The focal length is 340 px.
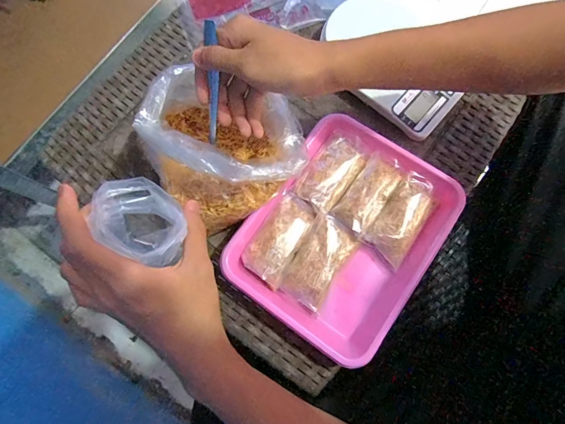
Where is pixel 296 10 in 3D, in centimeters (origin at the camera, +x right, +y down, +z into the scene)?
(1.9, -26.4, 44.3)

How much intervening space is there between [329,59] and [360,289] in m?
0.230

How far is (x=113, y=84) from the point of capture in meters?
0.437

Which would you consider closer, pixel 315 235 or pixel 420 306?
pixel 315 235

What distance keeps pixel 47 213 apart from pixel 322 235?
819mm

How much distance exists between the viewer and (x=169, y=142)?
0.979 feet

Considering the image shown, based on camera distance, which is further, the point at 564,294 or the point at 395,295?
the point at 564,294

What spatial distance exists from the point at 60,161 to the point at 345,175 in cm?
34.3

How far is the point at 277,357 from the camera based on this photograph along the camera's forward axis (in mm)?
354

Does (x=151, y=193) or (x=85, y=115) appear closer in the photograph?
(x=151, y=193)

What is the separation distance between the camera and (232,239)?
1.140 ft

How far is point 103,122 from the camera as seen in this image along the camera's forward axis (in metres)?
0.424

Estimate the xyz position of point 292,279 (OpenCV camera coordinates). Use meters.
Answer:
(0.010, 0.070, 0.349)

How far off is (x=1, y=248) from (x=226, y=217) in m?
0.813

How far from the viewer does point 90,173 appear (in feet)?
1.334

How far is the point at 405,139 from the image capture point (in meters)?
0.401

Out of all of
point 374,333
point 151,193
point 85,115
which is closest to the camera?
point 151,193

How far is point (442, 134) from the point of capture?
1.306 feet

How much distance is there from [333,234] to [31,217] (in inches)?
33.64

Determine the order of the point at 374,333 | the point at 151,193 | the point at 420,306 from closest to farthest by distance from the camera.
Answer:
the point at 151,193
the point at 374,333
the point at 420,306

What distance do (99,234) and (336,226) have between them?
22.1 centimetres

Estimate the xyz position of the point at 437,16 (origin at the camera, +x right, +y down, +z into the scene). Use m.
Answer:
(0.593, -0.750, 1.293)

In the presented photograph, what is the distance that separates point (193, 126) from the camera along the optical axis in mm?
389
